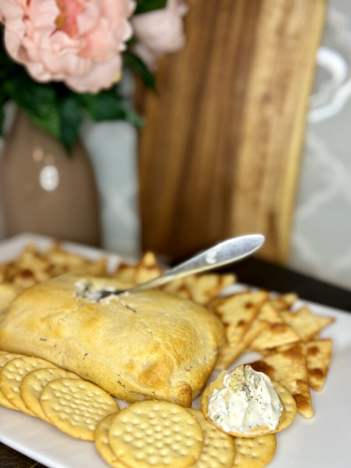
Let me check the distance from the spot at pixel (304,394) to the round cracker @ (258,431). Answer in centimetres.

Just about 5.4 cm.

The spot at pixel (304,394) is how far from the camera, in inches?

Looks like 19.0 in.

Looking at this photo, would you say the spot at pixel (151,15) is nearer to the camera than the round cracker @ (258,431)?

No

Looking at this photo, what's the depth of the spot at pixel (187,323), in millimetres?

The spot at pixel (187,323) sits about 507 mm away.

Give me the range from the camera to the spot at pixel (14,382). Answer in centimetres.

Depth: 46.9 cm.

